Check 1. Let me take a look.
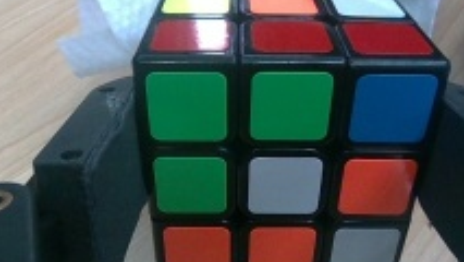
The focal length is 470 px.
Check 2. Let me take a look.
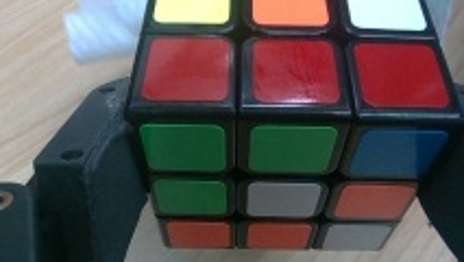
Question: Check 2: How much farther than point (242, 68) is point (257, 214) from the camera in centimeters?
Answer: 2.1

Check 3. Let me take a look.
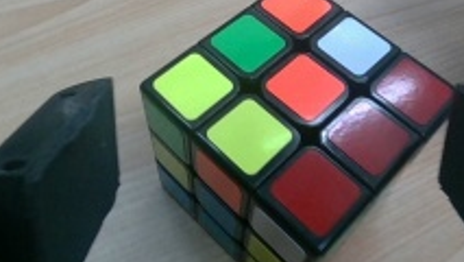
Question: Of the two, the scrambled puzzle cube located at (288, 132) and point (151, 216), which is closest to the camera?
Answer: scrambled puzzle cube located at (288, 132)

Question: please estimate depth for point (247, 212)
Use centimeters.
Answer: 10.8

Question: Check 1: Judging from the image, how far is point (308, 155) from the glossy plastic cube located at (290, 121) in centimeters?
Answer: 0.8

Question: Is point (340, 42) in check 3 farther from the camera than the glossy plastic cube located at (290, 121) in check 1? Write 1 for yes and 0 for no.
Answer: 1

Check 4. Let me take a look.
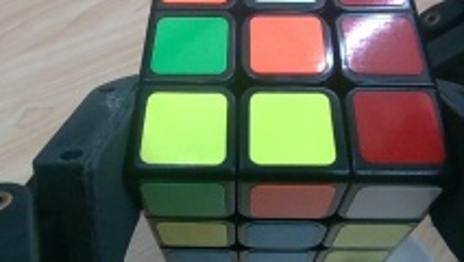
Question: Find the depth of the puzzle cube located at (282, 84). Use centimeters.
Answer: 7.9

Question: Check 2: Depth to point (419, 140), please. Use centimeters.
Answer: 7.6

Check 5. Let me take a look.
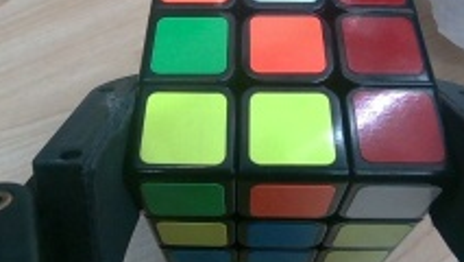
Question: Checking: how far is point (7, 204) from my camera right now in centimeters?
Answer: 6.2

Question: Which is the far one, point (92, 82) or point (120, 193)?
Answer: point (92, 82)

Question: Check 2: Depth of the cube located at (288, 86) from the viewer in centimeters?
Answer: 7.4

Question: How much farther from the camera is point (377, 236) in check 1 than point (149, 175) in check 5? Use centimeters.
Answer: 2.7

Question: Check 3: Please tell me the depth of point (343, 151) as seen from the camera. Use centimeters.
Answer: 10.2

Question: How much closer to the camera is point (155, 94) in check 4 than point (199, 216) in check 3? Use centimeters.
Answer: 6.6

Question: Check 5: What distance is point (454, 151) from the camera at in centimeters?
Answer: 7.8

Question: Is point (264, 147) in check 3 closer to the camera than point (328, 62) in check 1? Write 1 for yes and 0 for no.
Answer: 0

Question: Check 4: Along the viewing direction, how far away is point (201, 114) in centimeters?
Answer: 7.7

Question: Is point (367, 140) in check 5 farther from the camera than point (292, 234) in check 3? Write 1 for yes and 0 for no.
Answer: 0

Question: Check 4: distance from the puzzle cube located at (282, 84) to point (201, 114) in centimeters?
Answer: 1.5

